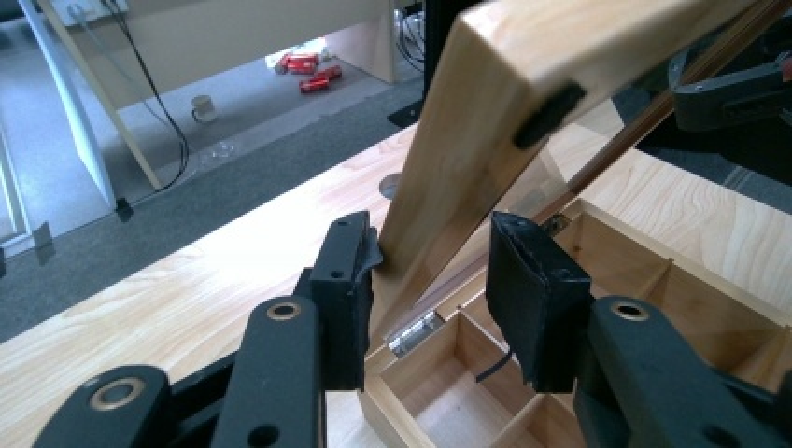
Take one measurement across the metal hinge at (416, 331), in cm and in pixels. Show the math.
True span: about 3.7 cm
Endpoints: (392, 351), (437, 315)
Span in pixels = sqrt((437 - 392)^2 + (351 - 315)^2) = 58 px
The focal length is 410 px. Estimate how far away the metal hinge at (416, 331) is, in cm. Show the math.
Distance from the camera = focal length * true span / span in pixels = 410 * 3.7 / 58 = 26.2 cm
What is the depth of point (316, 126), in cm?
177.7
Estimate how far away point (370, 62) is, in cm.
206.5
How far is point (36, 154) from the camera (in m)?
1.743
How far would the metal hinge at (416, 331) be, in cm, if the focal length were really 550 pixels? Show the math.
Distance from the camera = focal length * true span / span in pixels = 550 * 3.7 / 58 = 35.1 cm
